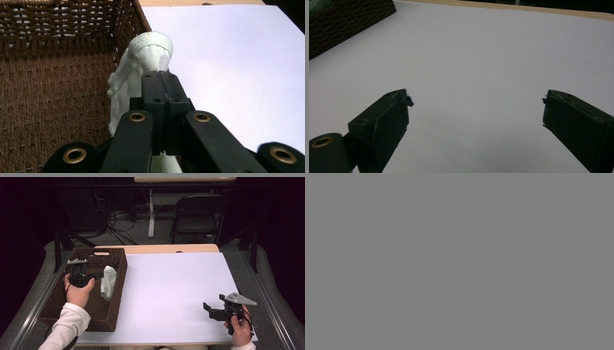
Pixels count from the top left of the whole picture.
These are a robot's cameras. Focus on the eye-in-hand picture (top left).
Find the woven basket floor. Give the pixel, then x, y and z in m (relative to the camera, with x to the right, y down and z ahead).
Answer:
(22, 115), at (-0.157, 0.035, 0.228)

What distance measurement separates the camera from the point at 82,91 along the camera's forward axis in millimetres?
266

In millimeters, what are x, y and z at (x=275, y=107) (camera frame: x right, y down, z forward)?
(234, 39, 378)

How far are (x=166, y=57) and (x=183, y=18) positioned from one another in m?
0.302

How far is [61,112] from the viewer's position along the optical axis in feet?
0.799

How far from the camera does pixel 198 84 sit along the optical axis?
0.343 m

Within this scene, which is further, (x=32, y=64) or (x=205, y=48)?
(x=205, y=48)

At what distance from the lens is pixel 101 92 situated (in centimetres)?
27.3

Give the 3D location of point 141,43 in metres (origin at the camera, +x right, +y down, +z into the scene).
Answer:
(-0.010, -0.035, 0.157)

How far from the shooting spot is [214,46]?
41.2cm

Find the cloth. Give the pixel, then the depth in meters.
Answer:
(147,51), 0.151 meters

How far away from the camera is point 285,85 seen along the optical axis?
1.389 ft

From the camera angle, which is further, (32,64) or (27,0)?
(32,64)

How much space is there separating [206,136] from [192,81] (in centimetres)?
28.2

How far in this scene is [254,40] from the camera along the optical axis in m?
0.472

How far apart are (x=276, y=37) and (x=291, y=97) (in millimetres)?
187

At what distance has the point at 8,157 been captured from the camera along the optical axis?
20.2 cm

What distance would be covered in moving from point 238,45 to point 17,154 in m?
0.446

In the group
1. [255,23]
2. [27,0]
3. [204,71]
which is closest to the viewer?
[27,0]
